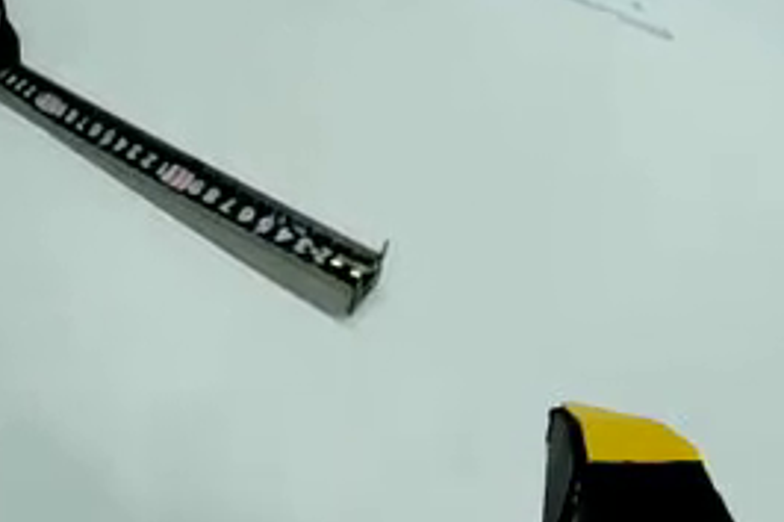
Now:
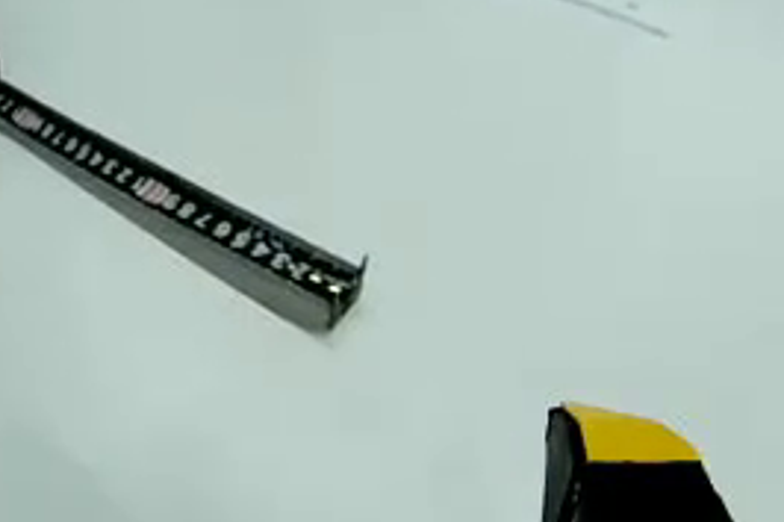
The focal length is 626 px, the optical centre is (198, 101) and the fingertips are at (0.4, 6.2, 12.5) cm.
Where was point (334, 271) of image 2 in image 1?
[355, 256]
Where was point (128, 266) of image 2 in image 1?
[149, 250]
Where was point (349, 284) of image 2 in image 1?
[369, 269]
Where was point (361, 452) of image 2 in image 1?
[377, 433]
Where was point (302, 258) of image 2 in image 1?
[323, 243]
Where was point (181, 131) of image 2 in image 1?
[202, 118]
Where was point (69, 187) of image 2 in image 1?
[92, 171]
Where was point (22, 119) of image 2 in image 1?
[45, 104]
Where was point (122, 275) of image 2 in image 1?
[143, 259]
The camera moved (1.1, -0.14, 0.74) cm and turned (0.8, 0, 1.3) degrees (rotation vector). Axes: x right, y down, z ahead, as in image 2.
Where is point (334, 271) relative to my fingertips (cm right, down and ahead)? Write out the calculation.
Same point in image 1: (355, 256)
Lens distortion: too large to triangulate
Depth by eye ≈ 22.9 cm
Right of the camera ≈ 5.2 cm
Down from the camera ≈ 6.5 cm
Offset = (right, down, depth) - fingertips = (5.2, 6.5, 22.9) - (0.4, 6.2, 12.5) = (4.8, 0.3, 10.4) cm
Between the fingers? no
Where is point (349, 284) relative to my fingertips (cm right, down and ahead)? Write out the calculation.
Same point in image 1: (369, 269)
Lens distortion: too large to triangulate
Depth by eye ≈ 22.3 cm
Right of the camera ≈ 5.6 cm
Down from the camera ≈ 6.8 cm
Offset = (right, down, depth) - fingertips = (5.6, 6.8, 22.3) - (0.4, 6.2, 12.5) = (5.2, 0.6, 9.8) cm
Between the fingers? no
